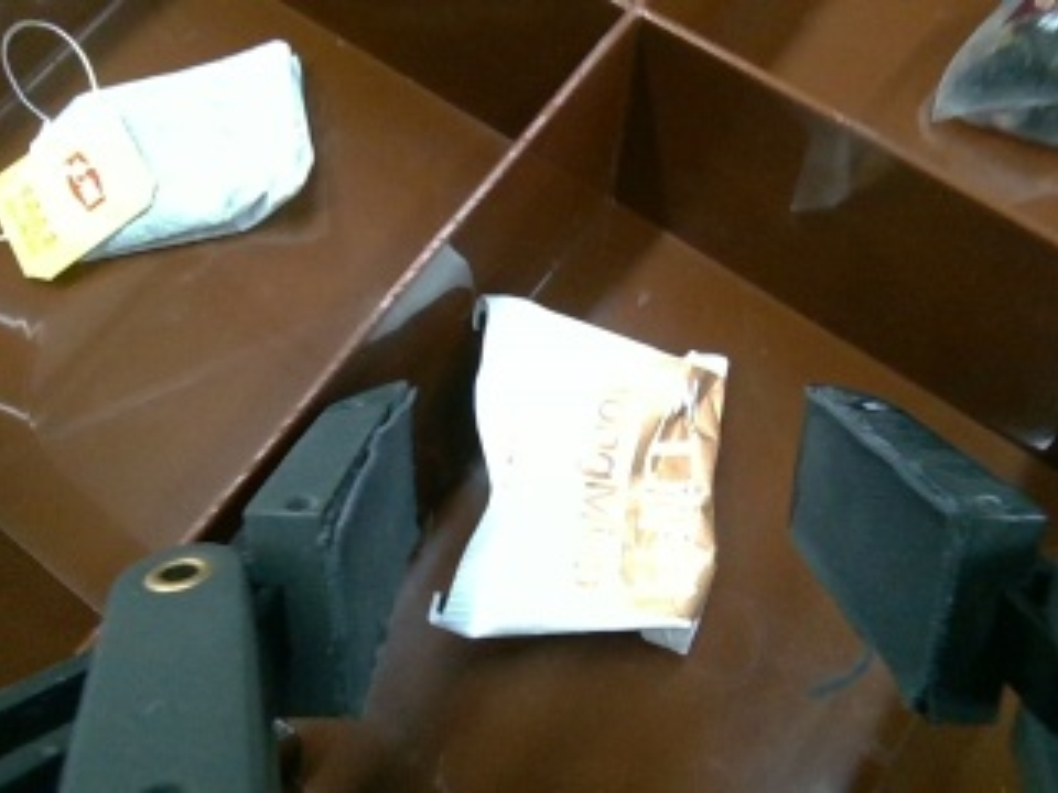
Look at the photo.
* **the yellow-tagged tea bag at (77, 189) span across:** 31 millimeters
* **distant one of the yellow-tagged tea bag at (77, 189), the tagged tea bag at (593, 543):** The yellow-tagged tea bag
